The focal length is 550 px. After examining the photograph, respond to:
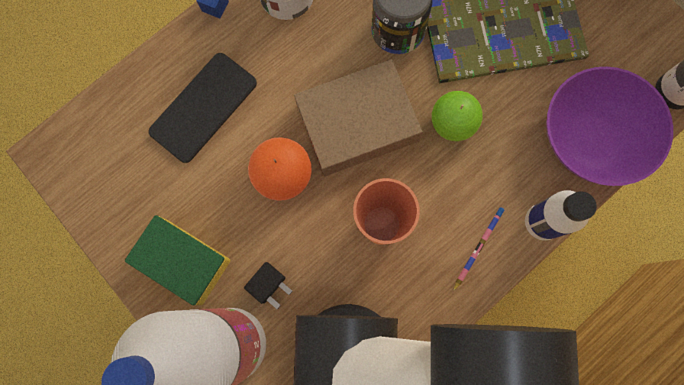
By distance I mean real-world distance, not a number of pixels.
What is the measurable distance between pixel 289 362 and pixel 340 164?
0.809 feet

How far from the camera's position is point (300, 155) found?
651mm

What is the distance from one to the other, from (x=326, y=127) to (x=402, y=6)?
0.167 metres

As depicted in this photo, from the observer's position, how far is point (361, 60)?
0.736 m

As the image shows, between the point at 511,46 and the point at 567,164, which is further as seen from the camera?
the point at 511,46

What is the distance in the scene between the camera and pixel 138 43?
151.7 cm

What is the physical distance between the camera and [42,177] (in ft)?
2.350

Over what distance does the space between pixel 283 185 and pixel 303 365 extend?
0.243 meters

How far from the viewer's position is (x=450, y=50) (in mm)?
725

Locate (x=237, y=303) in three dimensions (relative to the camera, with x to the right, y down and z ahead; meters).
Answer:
(-0.129, 0.137, 0.678)

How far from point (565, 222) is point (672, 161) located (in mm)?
1029

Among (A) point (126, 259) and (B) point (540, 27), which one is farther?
(B) point (540, 27)

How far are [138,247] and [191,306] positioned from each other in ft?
0.318

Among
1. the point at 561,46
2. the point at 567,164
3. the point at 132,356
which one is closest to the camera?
the point at 132,356

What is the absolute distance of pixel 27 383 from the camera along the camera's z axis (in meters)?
1.349

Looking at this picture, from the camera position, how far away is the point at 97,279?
139.4 centimetres

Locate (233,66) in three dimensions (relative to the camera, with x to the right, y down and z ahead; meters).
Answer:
(-0.144, -0.167, 0.730)

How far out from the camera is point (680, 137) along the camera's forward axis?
4.672 ft

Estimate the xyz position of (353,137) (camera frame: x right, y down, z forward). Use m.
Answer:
(0.014, -0.067, 0.672)

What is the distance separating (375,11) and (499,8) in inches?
7.28

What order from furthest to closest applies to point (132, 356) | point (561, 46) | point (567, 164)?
point (561, 46) → point (567, 164) → point (132, 356)

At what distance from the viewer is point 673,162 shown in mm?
1412

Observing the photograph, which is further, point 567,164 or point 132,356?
point 567,164
